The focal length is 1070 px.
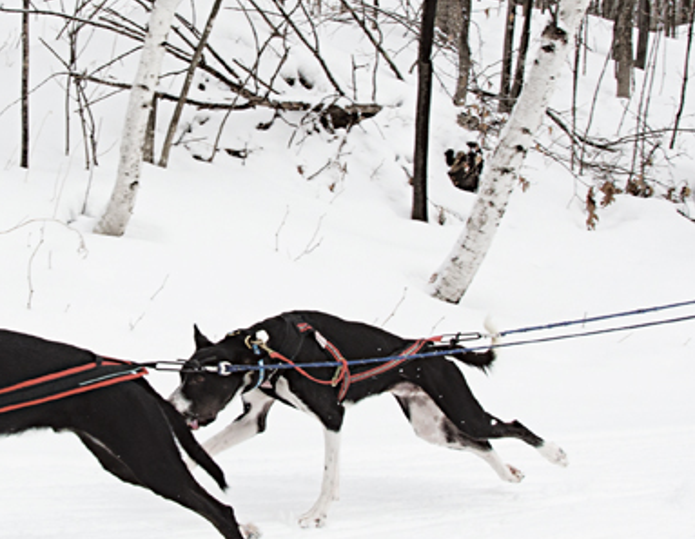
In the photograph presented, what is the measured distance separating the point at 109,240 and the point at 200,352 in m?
4.16

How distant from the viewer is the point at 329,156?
39.6 ft

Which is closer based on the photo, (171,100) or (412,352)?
(412,352)

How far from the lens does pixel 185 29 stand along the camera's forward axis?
13.1 m

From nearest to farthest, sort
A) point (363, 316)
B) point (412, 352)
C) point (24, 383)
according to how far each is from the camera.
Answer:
point (24, 383) < point (412, 352) < point (363, 316)

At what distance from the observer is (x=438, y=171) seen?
12627mm

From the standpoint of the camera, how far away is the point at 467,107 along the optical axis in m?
14.5

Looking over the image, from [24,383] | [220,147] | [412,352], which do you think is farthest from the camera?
[220,147]

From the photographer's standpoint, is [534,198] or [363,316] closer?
[363,316]

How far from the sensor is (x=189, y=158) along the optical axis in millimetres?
11427

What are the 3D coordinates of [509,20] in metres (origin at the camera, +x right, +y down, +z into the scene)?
(2.30, -3.53, 14.98)

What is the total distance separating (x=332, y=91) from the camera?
12.8 metres

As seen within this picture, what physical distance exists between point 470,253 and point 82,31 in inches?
263

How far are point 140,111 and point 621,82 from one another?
443 inches

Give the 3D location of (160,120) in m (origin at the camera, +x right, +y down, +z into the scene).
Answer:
(-2.04, -1.64, 11.92)

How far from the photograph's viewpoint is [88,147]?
10591mm

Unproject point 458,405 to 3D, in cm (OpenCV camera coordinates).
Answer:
(52, 64, 498)

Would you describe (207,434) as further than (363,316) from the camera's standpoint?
No

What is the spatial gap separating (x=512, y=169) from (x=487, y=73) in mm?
8790

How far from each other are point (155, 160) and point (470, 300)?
3733 millimetres

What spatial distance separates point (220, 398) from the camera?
4557 millimetres

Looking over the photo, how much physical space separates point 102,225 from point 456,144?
544 cm

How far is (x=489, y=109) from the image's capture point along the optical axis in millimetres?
14949
